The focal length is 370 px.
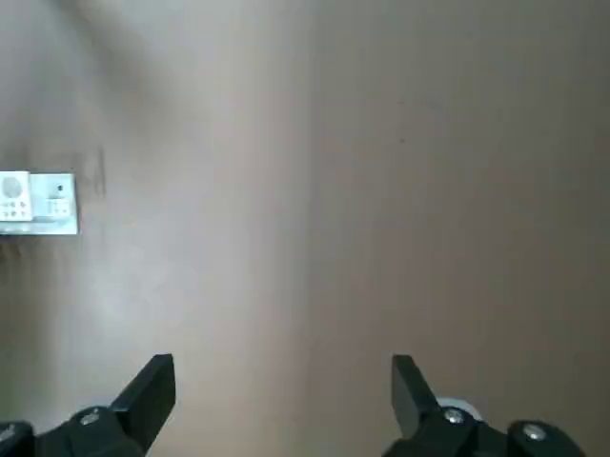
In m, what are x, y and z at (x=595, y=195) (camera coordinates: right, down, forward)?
(0.435, -0.052, 0.551)

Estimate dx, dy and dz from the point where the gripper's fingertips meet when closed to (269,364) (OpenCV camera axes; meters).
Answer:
(-0.054, 0.171, 0.463)

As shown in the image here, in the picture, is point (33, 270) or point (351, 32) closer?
point (351, 32)

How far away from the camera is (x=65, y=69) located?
586 mm

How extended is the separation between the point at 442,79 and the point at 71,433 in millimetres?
595

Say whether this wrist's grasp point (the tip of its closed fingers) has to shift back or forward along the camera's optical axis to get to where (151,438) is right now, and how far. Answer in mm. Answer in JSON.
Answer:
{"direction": "back", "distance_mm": 40}

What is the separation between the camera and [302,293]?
1.969 feet

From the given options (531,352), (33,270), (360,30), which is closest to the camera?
(360,30)

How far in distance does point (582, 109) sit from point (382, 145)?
0.967 feet

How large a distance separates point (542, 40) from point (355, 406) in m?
0.633

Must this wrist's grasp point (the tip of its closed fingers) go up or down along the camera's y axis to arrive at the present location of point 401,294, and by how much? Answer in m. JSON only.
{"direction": "down", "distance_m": 0.048}

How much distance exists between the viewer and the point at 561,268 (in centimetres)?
56.6

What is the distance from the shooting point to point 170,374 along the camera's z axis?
0.140 meters

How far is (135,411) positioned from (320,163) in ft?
1.634

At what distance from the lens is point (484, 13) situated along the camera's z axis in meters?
0.533

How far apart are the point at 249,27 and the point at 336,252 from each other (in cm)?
37.3

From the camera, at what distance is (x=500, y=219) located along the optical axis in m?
0.565

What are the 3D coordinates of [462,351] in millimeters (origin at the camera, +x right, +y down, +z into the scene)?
(252, 196, 592)

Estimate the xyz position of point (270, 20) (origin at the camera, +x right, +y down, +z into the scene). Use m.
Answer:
(-0.055, -0.318, 0.556)

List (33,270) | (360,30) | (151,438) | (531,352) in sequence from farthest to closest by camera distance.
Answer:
(33,270)
(531,352)
(360,30)
(151,438)

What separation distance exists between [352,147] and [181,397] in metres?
0.513

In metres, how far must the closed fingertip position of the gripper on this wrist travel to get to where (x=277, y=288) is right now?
0.450

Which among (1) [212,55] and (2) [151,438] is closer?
(2) [151,438]

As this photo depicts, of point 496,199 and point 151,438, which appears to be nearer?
point 151,438

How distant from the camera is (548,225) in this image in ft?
1.840

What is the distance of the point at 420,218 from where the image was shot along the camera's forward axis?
573 millimetres

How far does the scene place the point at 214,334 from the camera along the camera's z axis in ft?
2.033
